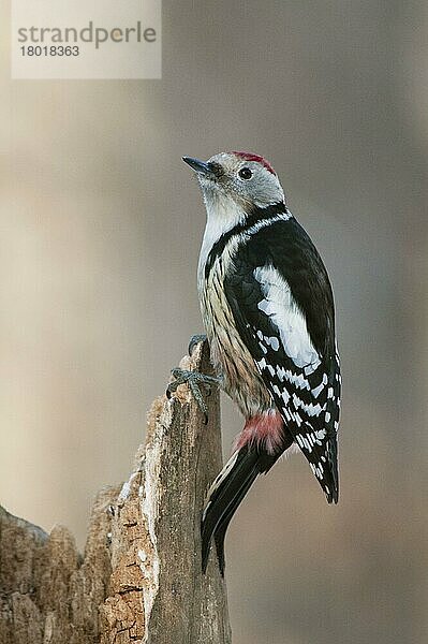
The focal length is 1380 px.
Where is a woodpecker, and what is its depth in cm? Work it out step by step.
Pixel: (264, 332)
Edge pixels: (222, 573), (251, 155)
Apparent size = √((251 - 222)² + (573 - 155)²) = 419 px
Physical size ≈ 19.0 cm
Depth = focal length × physical size / apparent size = 1380 × 19.0 / 419 = 62.6 cm
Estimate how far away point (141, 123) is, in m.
0.775
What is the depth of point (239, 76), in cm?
75.9
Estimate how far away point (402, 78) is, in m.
0.773
